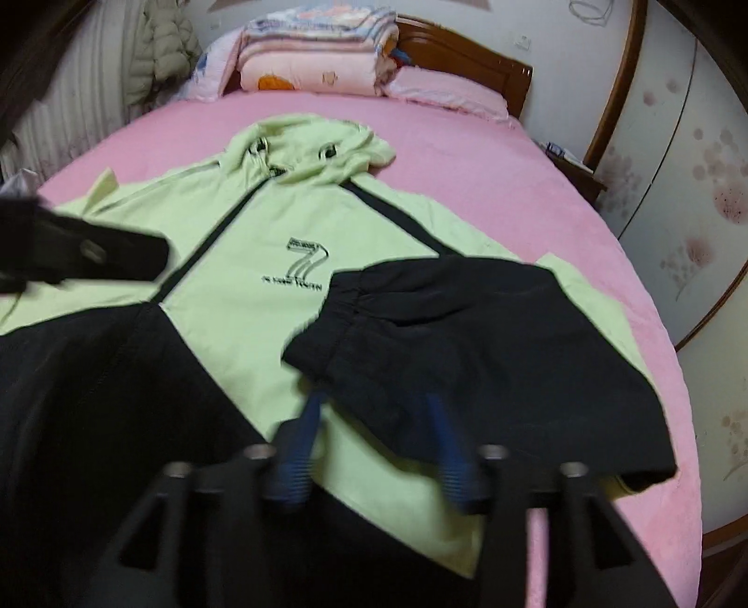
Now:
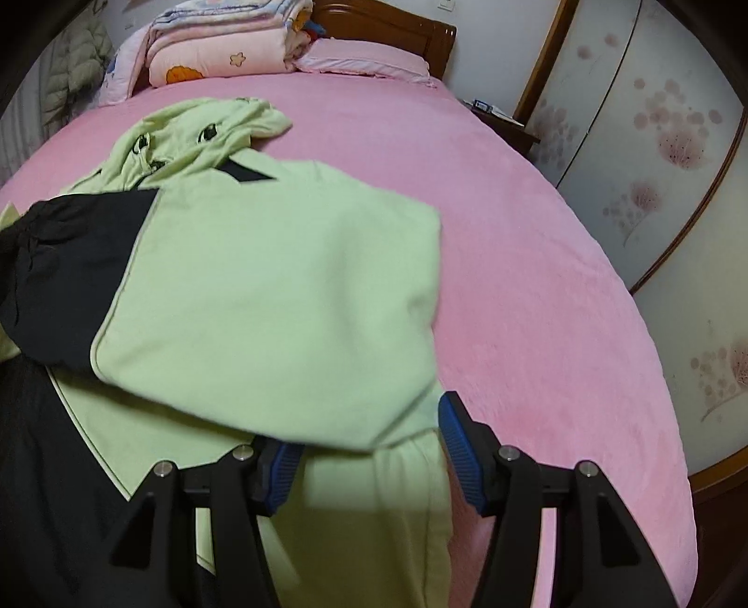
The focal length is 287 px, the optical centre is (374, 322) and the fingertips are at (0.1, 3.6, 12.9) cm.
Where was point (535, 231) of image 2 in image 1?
[596, 275]
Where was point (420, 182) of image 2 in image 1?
[507, 222]
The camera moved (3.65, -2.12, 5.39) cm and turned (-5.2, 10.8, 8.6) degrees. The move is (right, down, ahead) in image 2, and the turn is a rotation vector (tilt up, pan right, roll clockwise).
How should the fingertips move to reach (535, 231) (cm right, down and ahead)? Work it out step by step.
In image 1: (596, 275)
Lens distortion: too large to triangulate
Estimated depth ~ 27.3 cm
Right of the camera ~ 18.1 cm
Down from the camera ~ -10.2 cm
Offset = (right, down, depth) - fingertips = (18.1, -10.2, 27.3) - (0.1, 3.6, 12.9) = (18.0, -13.8, 14.4) cm
Between the fingers? no
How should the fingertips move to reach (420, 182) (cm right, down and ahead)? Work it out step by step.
In image 1: (507, 222)
Lens distortion: too large to triangulate
Estimated depth ~ 28.3 cm
Right of the camera ~ 5.0 cm
Down from the camera ~ -15.2 cm
Offset = (right, down, depth) - fingertips = (5.0, -15.2, 28.3) - (0.1, 3.6, 12.9) = (4.9, -18.8, 15.4) cm
Between the fingers? no
